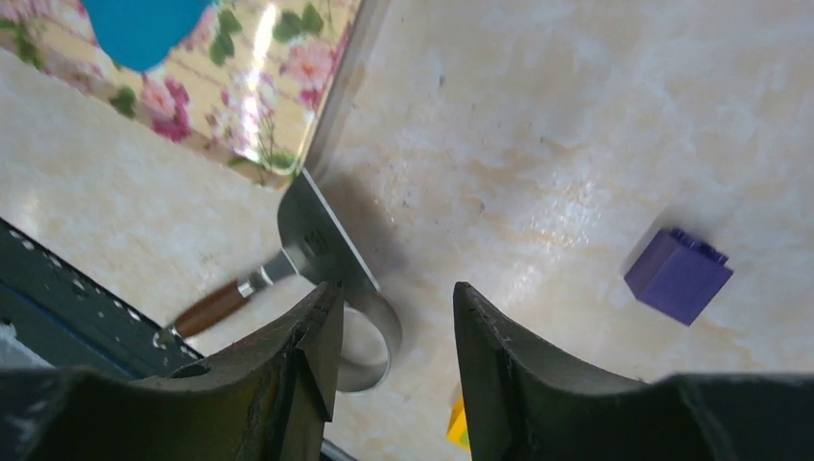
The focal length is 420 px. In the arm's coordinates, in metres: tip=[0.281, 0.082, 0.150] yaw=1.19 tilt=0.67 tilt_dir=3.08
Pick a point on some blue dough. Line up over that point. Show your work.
Blue dough: pixel (139, 26)
Where the gripper would land: (449, 217)
Error right in the picture: about -0.227 m
Error up in the picture: about 0.129 m
Picture right, in the arm's axes = (cos(yaw), sin(yaw)) = (cos(1.19), sin(1.19)) = (0.372, 0.928)
Picture up, in the arm's axes = (-sin(yaw), cos(yaw)) = (-0.928, 0.372)
Move = error right * picture right + error up * picture up = -0.227 * (0.372, 0.928) + 0.129 * (-0.928, 0.372) = (-0.204, -0.163) m
Goal = tip + move = (0.281, 0.082) + (-0.204, -0.163) = (0.077, -0.081) m
Length of the move = sqrt((-0.204)^2 + (-0.163)^2) = 0.261 m
Lined up before moving (within 0.02 m)? 0.261 >= 0.02, so no
